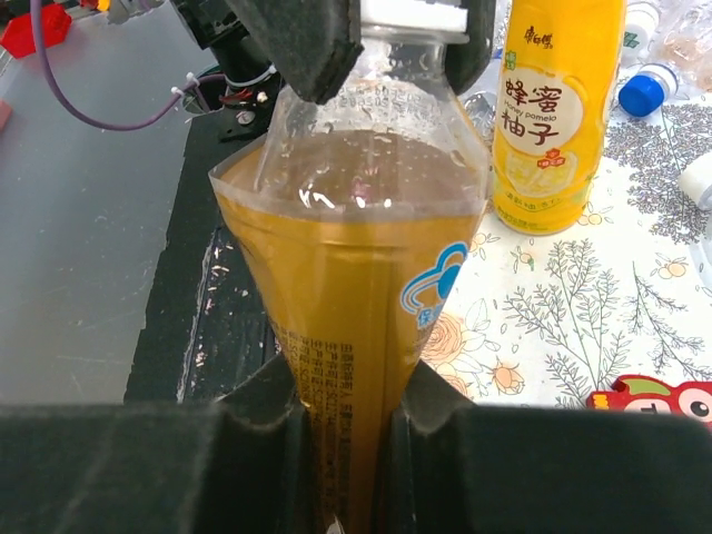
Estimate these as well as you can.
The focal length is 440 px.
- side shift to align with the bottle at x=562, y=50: right: 0.10 meters
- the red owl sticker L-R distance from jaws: right: 0.16 meters
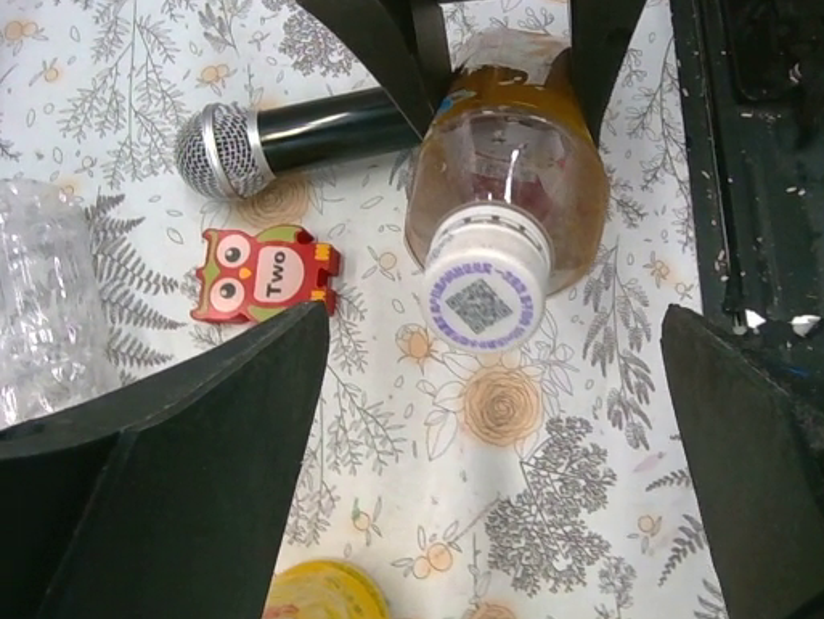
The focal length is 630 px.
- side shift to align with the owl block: left: 0.13 meters
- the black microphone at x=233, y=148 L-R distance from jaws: left: 0.13 meters
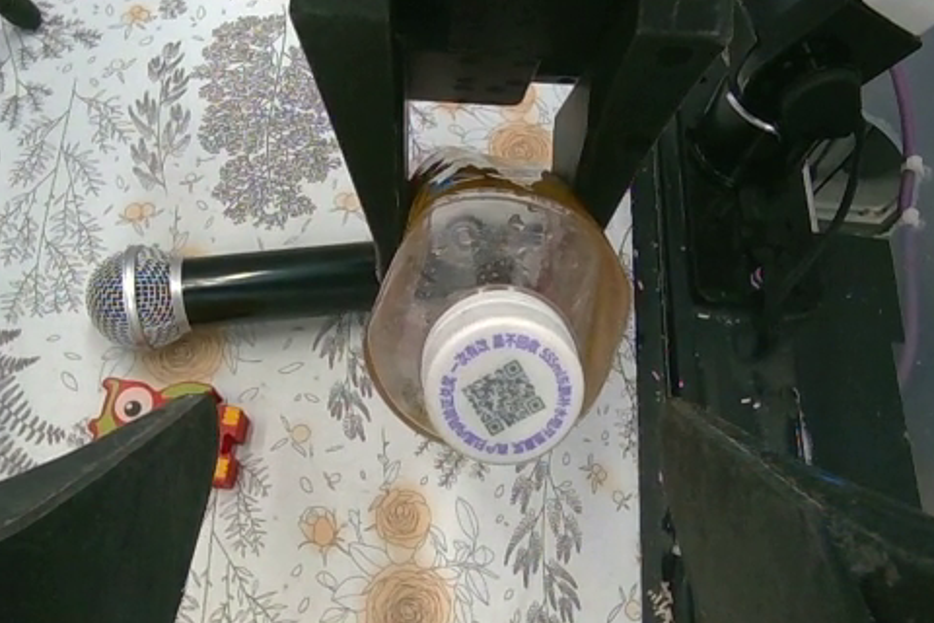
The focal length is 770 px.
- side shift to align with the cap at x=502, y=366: right: 0.01 meters
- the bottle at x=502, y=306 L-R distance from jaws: right: 0.01 meters
